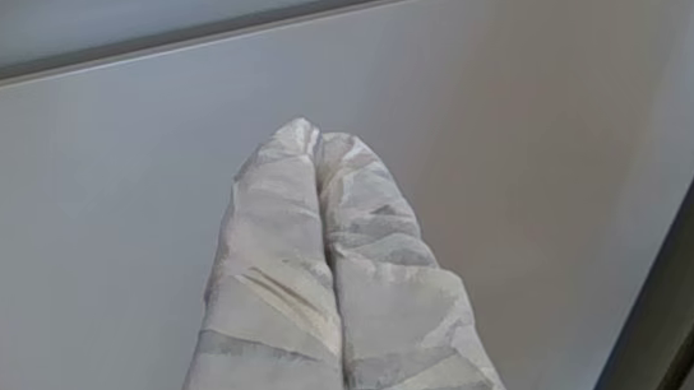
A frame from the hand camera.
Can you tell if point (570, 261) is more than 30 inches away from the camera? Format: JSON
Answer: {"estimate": false}
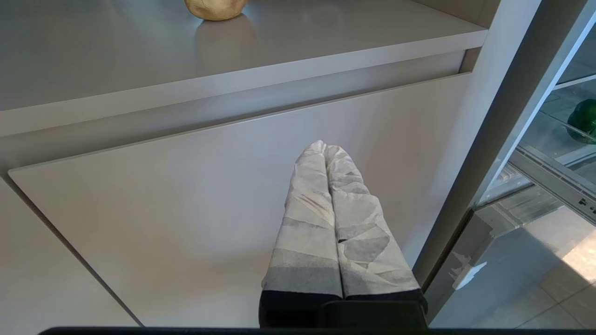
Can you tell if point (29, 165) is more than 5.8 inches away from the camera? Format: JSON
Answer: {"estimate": true}
